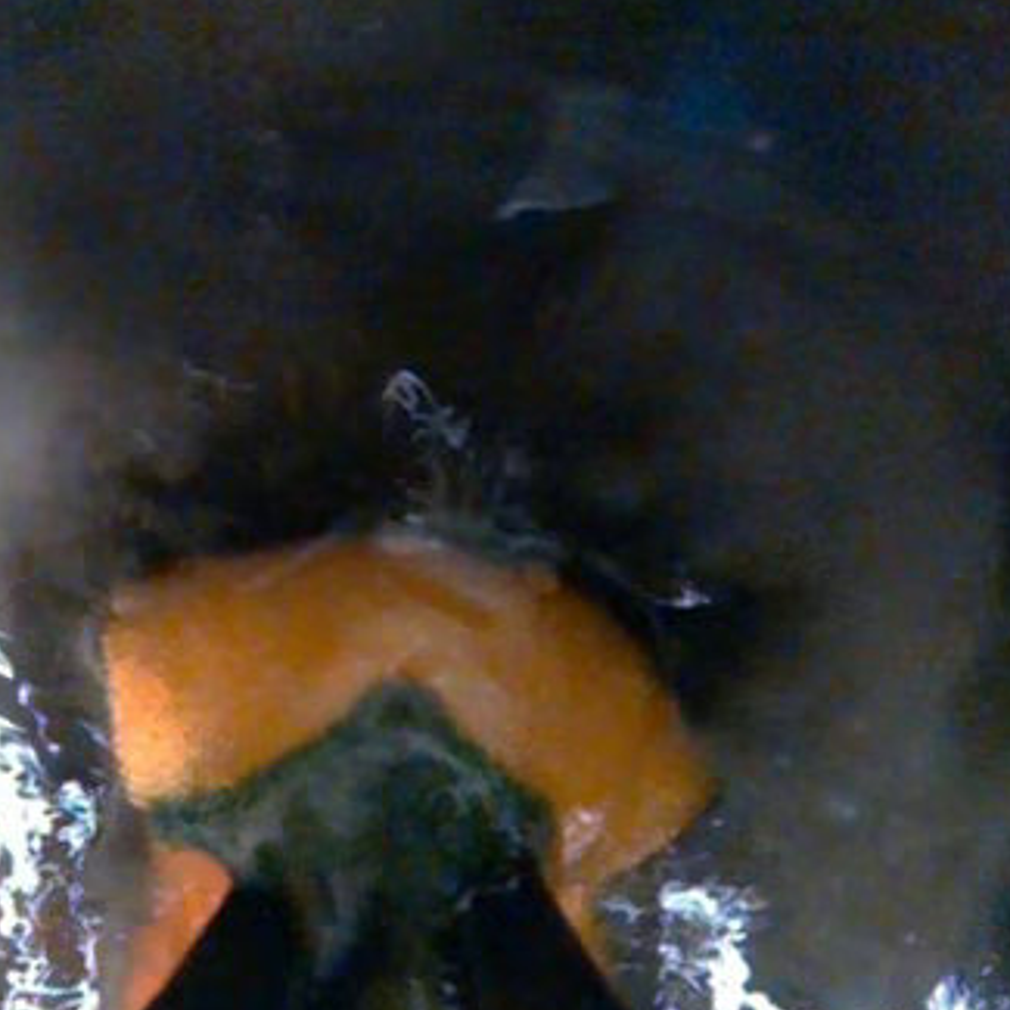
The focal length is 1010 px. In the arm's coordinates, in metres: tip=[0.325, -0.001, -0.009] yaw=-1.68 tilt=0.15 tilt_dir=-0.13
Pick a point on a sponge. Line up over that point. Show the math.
Sponge: at (318, 663)
Spot straight below the gripper: (379, 849)
Offset right in the image ≈ -0.005 m
Offset up in the image ≈ 0.026 m
Image right, in the arm's axes = (cos(yaw), sin(yaw)) = (cos(-1.68), sin(-1.68)) = (-0.109, -0.994)
Image up, in the arm's axes = (-sin(yaw), cos(yaw)) = (0.994, -0.109)
Move = offset right × image right + offset up × image up = -0.005 × (-0.109, -0.994) + 0.026 × (0.994, -0.109) = (0.026, 0.002) m
New position = tip + move = (0.325, -0.001) + (0.026, 0.002) = (0.351, 0.001) m
Length of the move = √(0.026² + 0.002²) = 0.026 m
Lined up already (within 0.02 m)? 0.026 ≥ 0.02, so no
